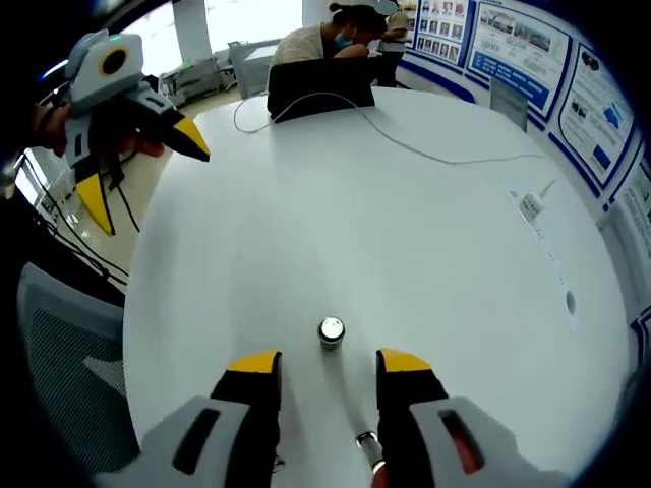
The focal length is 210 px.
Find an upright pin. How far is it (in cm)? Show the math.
Position in the image: (330, 329)
Endpoints: (320, 341), (340, 321)
Size in pixels = √((340 - 320)² + (341 - 321)²) = 28 px
Real size ≈ 1.5 cm
Depth = focal length × real size / size in pixels = 210 × 1.5 / 28 = 11.2 cm
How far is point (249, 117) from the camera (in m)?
0.362
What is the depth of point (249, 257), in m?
0.194
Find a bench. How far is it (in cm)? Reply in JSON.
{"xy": [305, 203], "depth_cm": 22.9}
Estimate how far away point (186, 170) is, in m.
0.273
